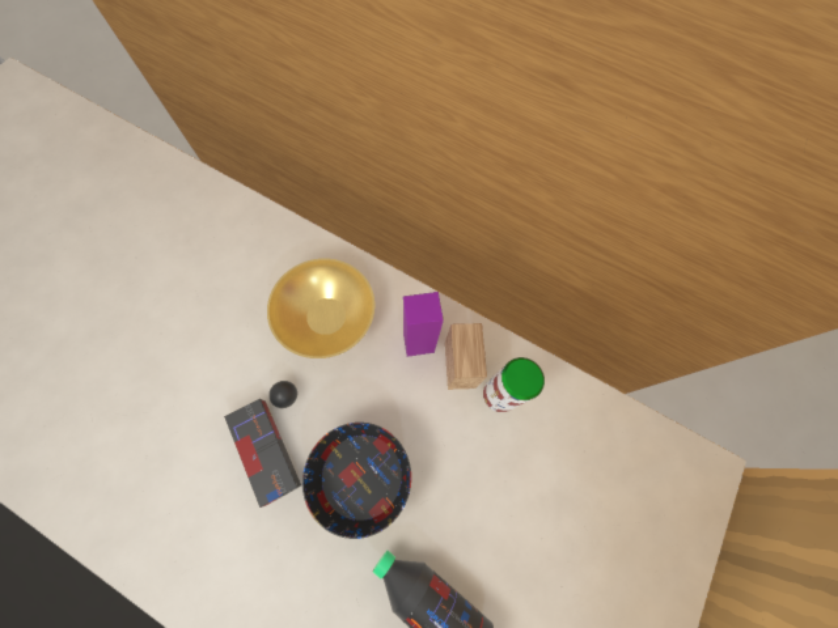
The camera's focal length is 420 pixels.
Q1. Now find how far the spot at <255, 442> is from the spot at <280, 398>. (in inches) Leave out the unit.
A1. 2.6

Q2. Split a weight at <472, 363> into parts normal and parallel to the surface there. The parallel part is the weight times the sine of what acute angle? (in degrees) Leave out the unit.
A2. 0

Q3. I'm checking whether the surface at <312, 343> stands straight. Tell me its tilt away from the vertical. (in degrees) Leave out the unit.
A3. 54

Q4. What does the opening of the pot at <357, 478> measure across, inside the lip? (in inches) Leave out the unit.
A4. 5.2

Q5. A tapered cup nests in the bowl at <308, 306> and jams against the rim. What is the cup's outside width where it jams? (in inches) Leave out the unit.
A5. 6.0

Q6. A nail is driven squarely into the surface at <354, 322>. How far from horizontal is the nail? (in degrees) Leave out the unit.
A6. 56

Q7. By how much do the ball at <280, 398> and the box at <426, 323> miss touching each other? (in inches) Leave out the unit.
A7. 6.6

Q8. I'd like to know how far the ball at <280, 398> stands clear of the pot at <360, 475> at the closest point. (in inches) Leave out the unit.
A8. 3.0

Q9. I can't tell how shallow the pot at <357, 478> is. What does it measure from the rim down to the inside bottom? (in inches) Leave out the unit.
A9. 2.4

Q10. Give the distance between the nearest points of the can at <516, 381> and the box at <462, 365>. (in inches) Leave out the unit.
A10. 0.4

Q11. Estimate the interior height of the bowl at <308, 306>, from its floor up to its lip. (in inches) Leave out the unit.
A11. 1.7

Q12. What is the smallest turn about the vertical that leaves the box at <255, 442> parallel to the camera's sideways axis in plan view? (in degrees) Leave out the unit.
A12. 61

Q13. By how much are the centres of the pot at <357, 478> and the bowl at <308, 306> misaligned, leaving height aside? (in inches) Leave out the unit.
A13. 9.6

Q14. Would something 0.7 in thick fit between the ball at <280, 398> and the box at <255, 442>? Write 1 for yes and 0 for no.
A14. 0

